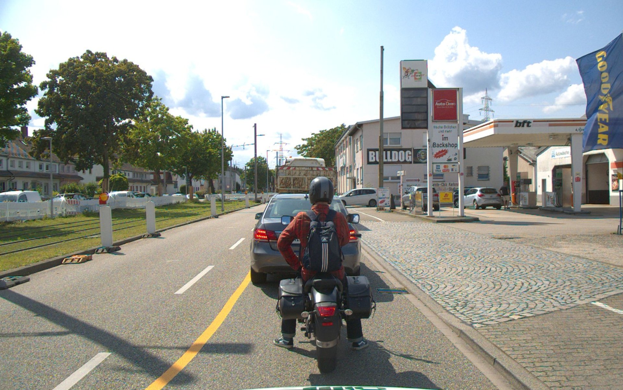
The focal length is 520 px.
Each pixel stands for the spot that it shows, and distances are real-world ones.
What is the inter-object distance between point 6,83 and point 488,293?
23.6 m

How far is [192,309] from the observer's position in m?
6.73

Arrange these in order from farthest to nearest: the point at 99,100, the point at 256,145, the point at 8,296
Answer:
the point at 256,145
the point at 99,100
the point at 8,296

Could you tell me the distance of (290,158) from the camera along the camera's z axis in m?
28.1

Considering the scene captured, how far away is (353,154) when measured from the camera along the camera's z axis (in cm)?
5948

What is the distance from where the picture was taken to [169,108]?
6154cm

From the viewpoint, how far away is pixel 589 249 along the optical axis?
12438 millimetres

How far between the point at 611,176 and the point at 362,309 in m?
40.1

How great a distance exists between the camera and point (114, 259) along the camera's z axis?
12646 mm

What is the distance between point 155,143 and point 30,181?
2113cm

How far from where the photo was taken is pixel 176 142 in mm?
57993

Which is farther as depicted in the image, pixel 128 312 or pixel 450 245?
pixel 450 245

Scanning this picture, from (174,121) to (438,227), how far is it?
144 ft

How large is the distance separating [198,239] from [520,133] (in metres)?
19.7

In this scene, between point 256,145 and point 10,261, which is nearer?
point 10,261

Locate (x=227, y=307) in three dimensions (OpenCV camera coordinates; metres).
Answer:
(-1.20, 1.48, 7.04)

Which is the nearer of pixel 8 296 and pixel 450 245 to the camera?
pixel 8 296

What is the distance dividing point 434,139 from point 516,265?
1640 cm

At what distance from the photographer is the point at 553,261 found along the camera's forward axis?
10326 mm

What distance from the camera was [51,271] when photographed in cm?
1088

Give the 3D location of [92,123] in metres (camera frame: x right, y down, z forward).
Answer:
(-16.14, -4.71, 37.72)

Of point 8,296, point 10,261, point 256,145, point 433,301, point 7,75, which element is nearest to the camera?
point 433,301

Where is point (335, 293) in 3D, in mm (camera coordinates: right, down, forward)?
(160, 843, 4581)
